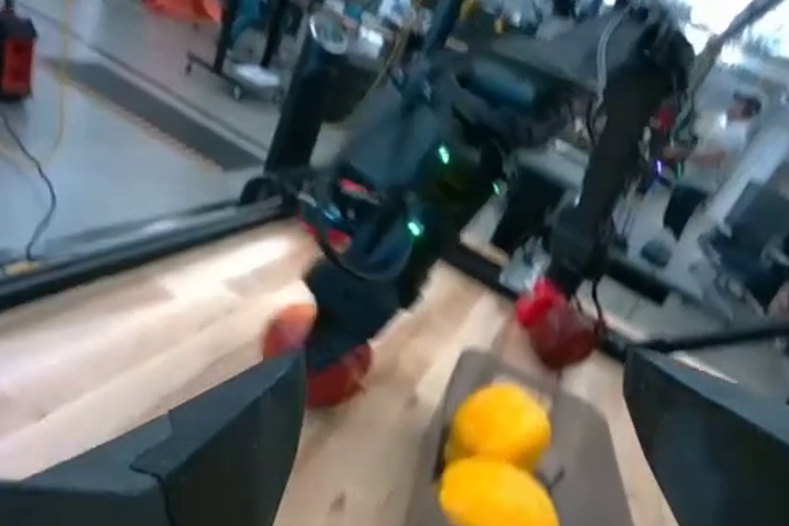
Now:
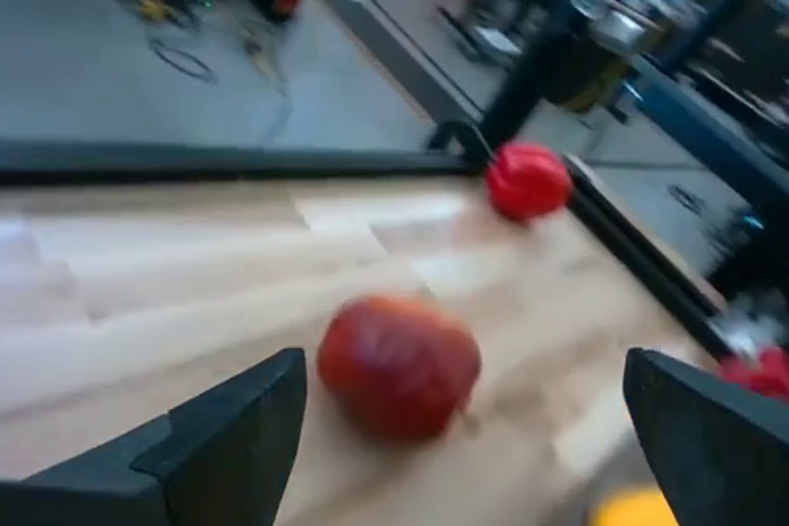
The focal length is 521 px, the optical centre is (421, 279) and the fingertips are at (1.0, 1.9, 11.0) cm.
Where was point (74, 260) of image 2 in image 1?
out of view
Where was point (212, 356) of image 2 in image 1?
[146, 413]
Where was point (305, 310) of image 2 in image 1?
[204, 357]
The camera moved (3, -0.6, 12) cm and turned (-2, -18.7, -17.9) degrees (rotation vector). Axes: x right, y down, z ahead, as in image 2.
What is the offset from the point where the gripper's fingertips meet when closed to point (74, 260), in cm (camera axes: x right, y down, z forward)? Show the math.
In image 1: out of view, so can't triangulate
Depth by eye ≈ 28.1 cm
Right of the camera ≈ -18.9 cm
Down from the camera ≈ -1.0 cm
Offset = (right, down, depth) - fingertips = (-18.9, -1.0, 28.1) - (1.0, 1.9, 11.0) = (-19.9, -2.9, 17.1) cm
Between the fingers? no
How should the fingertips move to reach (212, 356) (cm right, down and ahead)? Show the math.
In image 1: (146, 413)
Lens distortion: small
Corrected for the turn = (146, 413) rotated by (2, 18.7, 17.9) degrees = (315, 324)
Shift in x = 315 - 212 = 103 px
Pixels from centre = 315 - 421 = -106 px
Depth = (focal length * move right - pixels from centre * move ahead) / shift = (521 * 3 - (-106) * 12) / 103 = (1563 - (-1272)) / 103 = 2835 / 103 = 27.5 cm
Right of the camera = (x - centre x) * depth / focal length = (212 - 421) * 27.5 / 521 = -11.0 cm
Down from the camera = (y - centre y) * depth / focal length = (356 - 279) * 27.5 / 521 = 4.1 cm
Offset = (right, down, depth) - fingertips = (-11.0, 4.1, 27.5) - (1.0, 1.9, 11.0) = (-12.0, 2.2, 16.5) cm
Between the fingers? no
